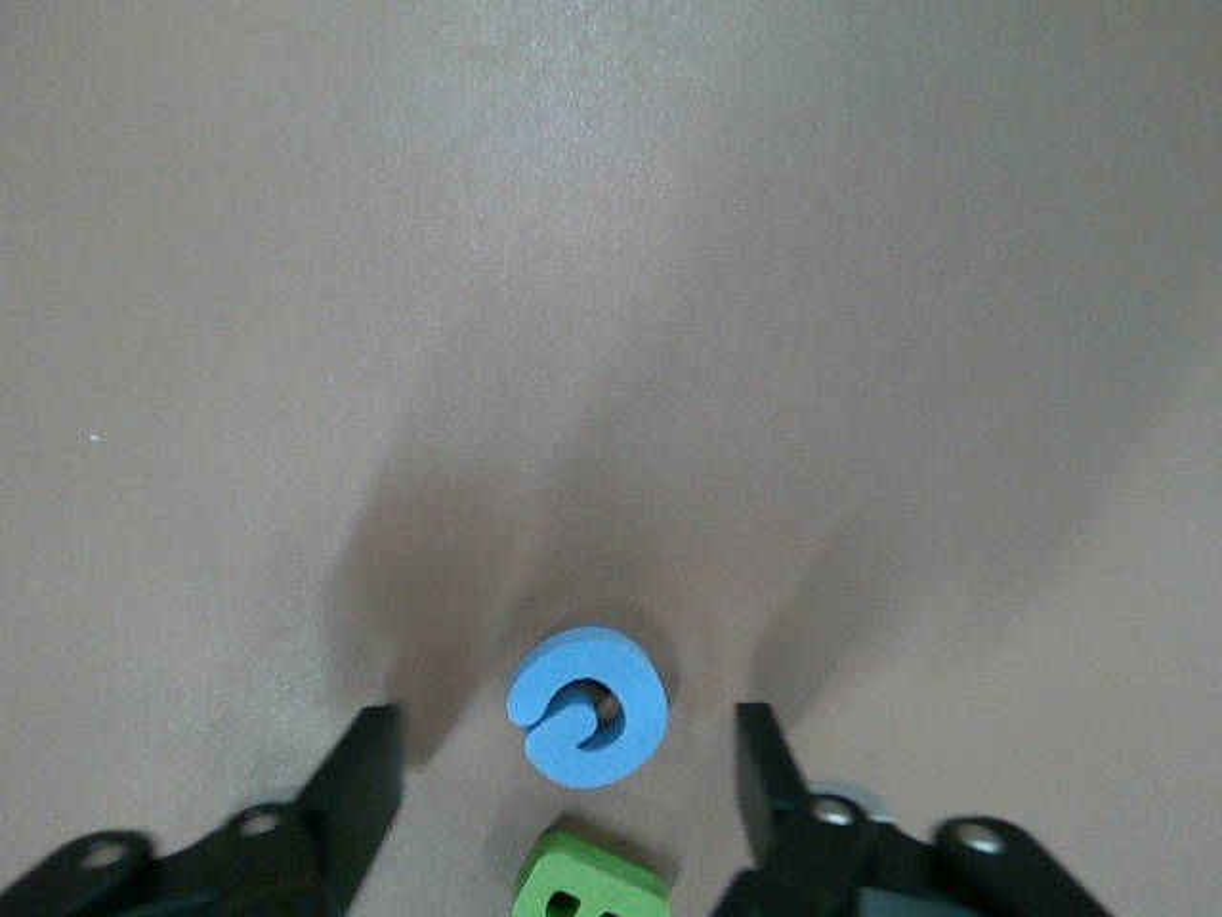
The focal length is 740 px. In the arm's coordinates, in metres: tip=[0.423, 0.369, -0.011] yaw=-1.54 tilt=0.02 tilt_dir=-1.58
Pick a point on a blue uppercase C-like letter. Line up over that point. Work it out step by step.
Blue uppercase C-like letter: at (583, 755)
Spot straight below the gripper: (566, 730)
Offset right in the image: about 0.003 m
Offset up in the image: about 0.001 m
Image right, in the arm's axes = (cos(yaw), sin(yaw)) = (cos(-1.54), sin(-1.54)) = (0.031, -1.000)
Image up, in the arm's axes = (-sin(yaw), cos(yaw)) = (1.000, 0.031)
Move = offset right * image right + offset up * image up = 0.003 * (0.031, -1.000) + 0.001 * (1.000, 0.031) = (0.001, -0.003) m
New position = tip + move = (0.423, 0.369) + (0.001, -0.003) = (0.424, 0.366) m
Length of the move = sqrt(0.001^2 + (-0.003)^2) = 0.003 m
Lined up already (within 0.02 m)? 0.003 < 0.02, so yes
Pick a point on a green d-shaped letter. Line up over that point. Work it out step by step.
Green d-shaped letter: at (569, 877)
Spot straight below the gripper: (566, 730)
Offset right in the image: about 0.000 m
Offset up in the image: about -0.026 m
Image right, in the arm's axes = (cos(yaw), sin(yaw)) = (cos(-1.54), sin(-1.54)) = (0.031, -1.000)
Image up, in the arm's axes = (-sin(yaw), cos(yaw)) = (1.000, 0.031)
Move = offset right * image right + offset up * image up = 0.000 * (0.031, -1.000) + (-0.026) * (1.000, 0.031) = (-0.026, -0.001) m
New position = tip + move = (0.423, 0.369) + (-0.026, -0.001) = (0.397, 0.368) m
Length of the move = sqrt((-0.026)^2 + (-0.001)^2) = 0.026 m
Lined up already (within 0.02 m)? 0.026 >= 0.02, so no
